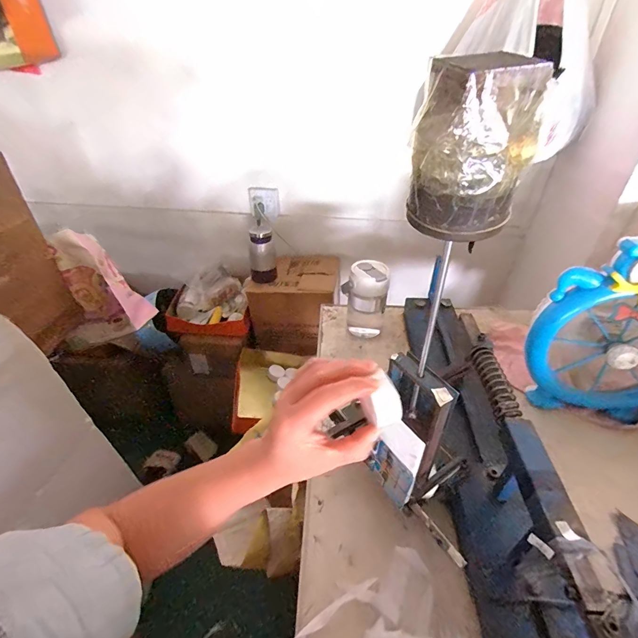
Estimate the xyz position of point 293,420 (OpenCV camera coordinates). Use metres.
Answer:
(-0.021, 0.082, 0.288)

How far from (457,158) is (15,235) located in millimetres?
791

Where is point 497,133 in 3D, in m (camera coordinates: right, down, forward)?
(0.084, -0.087, 0.164)

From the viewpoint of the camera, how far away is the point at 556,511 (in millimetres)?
328

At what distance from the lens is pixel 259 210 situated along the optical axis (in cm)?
107.9

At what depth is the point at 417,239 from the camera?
114.7 cm

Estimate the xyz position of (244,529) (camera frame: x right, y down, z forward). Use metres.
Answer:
(-0.125, 0.354, 0.601)

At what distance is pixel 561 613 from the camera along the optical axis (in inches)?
14.00

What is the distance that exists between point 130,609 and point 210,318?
3.006ft

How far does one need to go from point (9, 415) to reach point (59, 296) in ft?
1.13

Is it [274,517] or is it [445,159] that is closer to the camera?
[445,159]

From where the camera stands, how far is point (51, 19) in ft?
2.15

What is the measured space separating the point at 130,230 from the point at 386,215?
979mm

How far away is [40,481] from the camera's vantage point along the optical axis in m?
0.64

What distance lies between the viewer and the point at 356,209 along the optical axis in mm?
1133

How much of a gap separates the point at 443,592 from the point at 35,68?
1.49 meters

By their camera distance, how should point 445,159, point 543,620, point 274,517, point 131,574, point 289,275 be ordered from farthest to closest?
point 289,275 > point 274,517 > point 543,620 > point 131,574 > point 445,159

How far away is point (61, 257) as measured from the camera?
0.80 m

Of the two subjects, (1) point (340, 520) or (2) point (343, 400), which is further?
(1) point (340, 520)

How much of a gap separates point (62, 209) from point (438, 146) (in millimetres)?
1563

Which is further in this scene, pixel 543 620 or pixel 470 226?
pixel 543 620

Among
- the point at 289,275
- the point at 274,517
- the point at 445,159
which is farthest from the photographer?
the point at 289,275

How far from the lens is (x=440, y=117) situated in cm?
17.0
